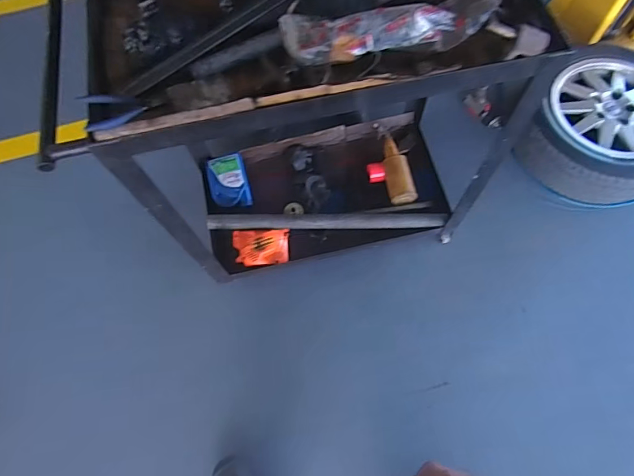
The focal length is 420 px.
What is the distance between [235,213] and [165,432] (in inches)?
30.89

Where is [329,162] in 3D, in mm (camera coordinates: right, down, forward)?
(45, -273, 1503)

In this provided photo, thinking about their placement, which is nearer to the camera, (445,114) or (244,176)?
(244,176)

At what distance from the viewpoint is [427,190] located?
1.440 metres

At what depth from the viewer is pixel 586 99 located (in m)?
1.422

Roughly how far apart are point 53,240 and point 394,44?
148.9 centimetres

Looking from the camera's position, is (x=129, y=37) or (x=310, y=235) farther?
(x=310, y=235)

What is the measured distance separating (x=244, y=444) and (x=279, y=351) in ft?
1.025

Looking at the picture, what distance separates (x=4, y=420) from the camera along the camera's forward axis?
137.6cm

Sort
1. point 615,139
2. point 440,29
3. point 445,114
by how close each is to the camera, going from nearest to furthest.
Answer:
point 440,29 → point 615,139 → point 445,114

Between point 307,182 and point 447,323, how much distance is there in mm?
1145

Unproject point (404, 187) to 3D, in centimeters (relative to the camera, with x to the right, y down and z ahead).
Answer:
(29.6, -17.1, 141.8)

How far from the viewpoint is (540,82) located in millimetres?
1442

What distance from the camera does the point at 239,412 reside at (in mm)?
1450

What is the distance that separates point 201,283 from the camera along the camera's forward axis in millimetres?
1515

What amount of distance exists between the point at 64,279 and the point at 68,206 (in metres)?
0.299

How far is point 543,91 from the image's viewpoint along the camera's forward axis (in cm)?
142.9

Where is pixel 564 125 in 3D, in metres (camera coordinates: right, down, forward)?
(0.816, -0.371, 1.371)

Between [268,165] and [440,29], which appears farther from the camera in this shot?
[268,165]

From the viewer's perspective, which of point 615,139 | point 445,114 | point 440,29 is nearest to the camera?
point 440,29

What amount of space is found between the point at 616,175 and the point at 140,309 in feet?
5.430

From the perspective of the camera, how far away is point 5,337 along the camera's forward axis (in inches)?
57.41

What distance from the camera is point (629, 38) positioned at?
1.709 metres
